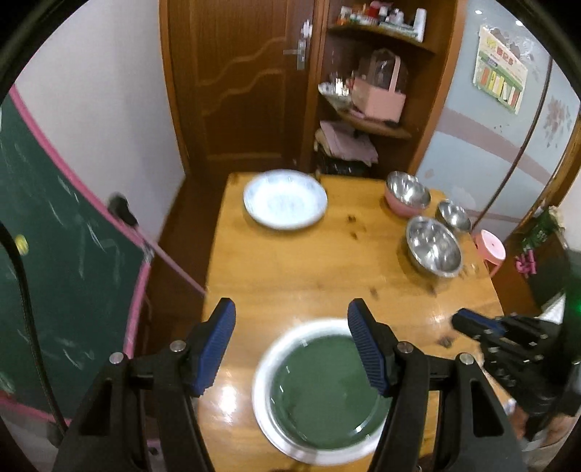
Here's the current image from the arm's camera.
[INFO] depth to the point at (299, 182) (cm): 52
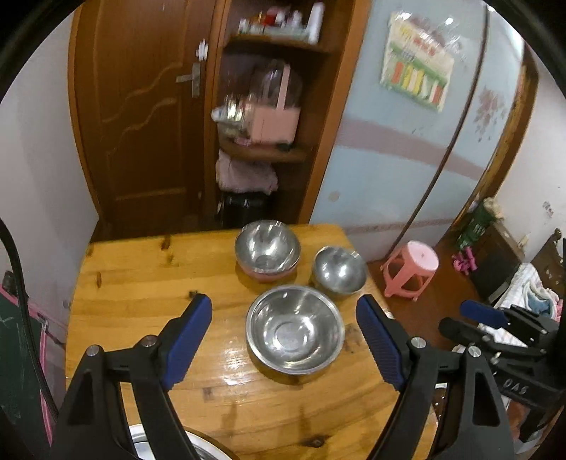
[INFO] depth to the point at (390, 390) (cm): 29
